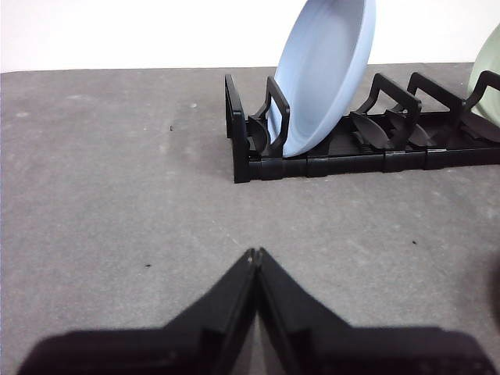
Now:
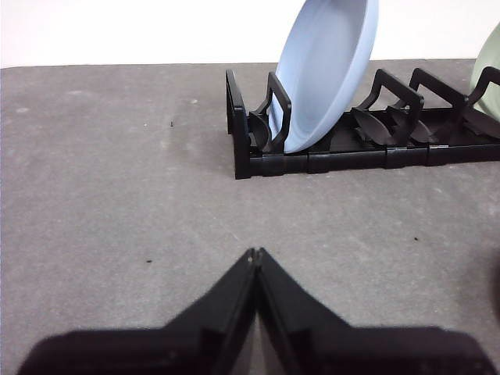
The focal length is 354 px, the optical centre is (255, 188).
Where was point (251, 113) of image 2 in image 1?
[250, 117]
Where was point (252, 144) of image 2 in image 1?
[251, 148]
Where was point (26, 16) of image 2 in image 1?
[26, 21]
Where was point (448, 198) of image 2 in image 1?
[446, 201]
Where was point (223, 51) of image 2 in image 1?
[222, 55]
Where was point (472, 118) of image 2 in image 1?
[470, 122]
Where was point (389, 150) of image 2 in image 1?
[387, 154]
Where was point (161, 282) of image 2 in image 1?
[160, 286]
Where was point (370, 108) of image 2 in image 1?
[369, 112]
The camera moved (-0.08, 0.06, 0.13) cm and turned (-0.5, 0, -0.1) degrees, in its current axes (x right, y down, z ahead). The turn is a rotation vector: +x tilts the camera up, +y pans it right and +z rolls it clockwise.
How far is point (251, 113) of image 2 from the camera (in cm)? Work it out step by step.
Match in image 1: (250, 117)
Lens distortion: small
With the camera's turn undone = (250, 117) rotated by (0.5, 0, 0.1) degrees = (250, 114)
Parallax in x = 250 - 251 = -1 px, too small to triangulate
Depth ≈ 43.9 cm
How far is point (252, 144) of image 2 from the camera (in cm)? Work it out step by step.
Match in image 1: (251, 148)
Lens distortion: small
With the camera's turn undone = (251, 148) rotated by (0.5, 0, 0.1) degrees = (251, 145)
Parallax in x = 251 - 252 = -1 px, too small to triangulate
Depth ≈ 41.1 cm
